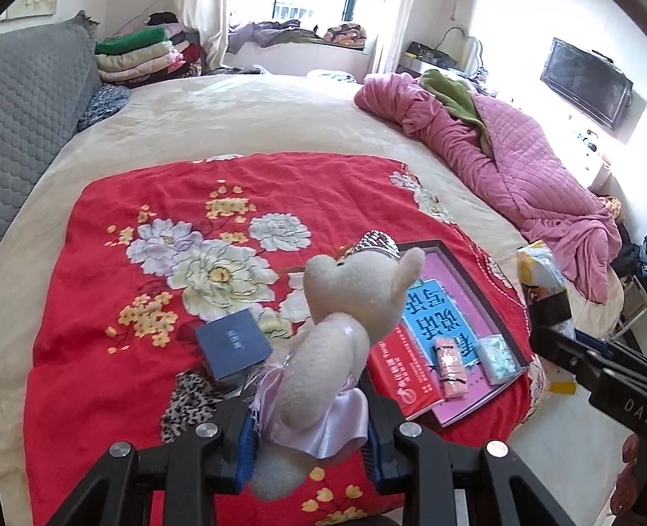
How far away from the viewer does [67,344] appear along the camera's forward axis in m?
0.291

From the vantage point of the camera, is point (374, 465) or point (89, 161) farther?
point (89, 161)

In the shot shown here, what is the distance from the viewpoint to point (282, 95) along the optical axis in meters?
1.183

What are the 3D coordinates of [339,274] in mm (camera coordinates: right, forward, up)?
(6, 108, -4)

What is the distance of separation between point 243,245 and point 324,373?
447 millimetres

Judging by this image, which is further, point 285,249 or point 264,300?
point 285,249

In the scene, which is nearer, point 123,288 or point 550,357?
point 550,357

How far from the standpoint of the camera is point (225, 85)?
1243 millimetres

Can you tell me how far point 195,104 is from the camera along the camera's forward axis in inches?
39.27

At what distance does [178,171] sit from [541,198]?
1.034m

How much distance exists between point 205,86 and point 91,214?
111.0 centimetres

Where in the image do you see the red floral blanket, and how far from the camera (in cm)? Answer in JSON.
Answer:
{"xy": [120, 260], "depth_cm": 42.4}

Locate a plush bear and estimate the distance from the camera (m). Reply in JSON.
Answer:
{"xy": [337, 341], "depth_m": 0.085}

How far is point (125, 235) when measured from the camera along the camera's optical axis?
457mm

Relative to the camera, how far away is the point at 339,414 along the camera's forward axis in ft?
0.251

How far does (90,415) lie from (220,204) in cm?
44.2

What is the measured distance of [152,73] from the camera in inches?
49.74

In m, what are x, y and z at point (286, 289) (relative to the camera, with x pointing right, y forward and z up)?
(-0.056, 0.445, -0.040)

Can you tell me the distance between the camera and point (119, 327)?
341mm
